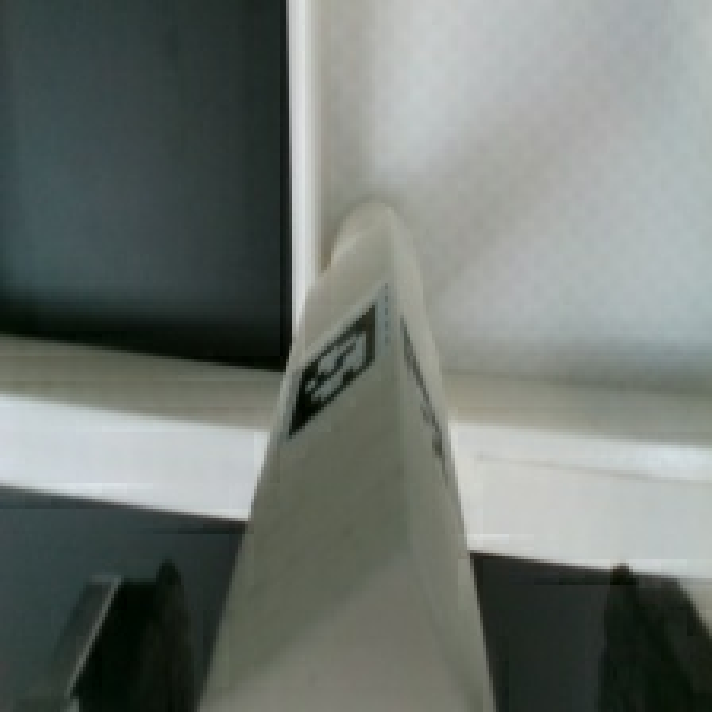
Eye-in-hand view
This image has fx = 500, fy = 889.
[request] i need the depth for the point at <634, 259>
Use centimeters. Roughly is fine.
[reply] ~18 centimeters
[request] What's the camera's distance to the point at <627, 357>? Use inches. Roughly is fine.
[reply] ~7 inches
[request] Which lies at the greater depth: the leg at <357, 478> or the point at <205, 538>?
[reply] The point at <205, 538>
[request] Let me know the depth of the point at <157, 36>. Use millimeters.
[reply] ~172 millimeters
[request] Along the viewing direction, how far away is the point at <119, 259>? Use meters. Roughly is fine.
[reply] ~0.19 meters
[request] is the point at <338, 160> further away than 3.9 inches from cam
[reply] Yep
